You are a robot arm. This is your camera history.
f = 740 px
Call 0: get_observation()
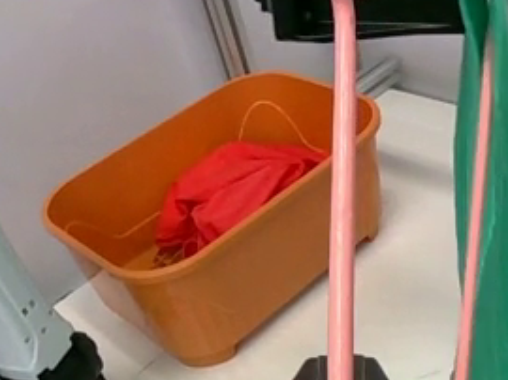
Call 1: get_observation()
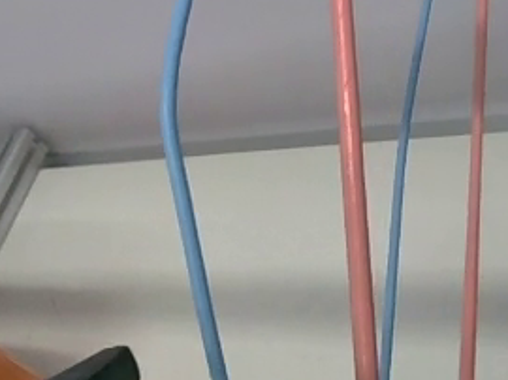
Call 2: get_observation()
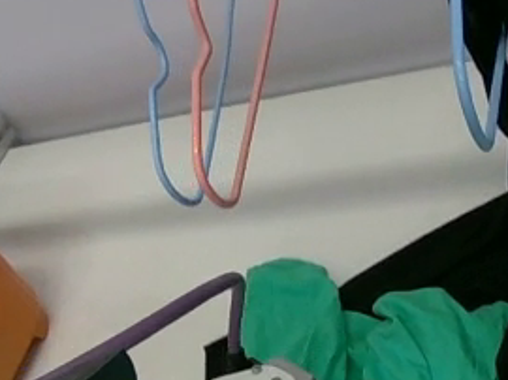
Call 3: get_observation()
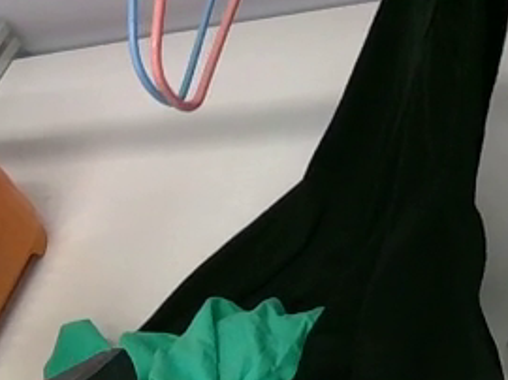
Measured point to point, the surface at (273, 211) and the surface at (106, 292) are 7.0 inches apart.
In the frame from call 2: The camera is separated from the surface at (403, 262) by 24.4 inches.
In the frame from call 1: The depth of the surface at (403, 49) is 24.8 inches.
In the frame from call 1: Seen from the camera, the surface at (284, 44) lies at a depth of 26.4 inches.
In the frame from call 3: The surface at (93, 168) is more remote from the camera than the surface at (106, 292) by 5.4 inches.
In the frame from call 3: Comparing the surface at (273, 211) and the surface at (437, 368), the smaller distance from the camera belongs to the surface at (437, 368).
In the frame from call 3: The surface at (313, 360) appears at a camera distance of 18.7 inches.
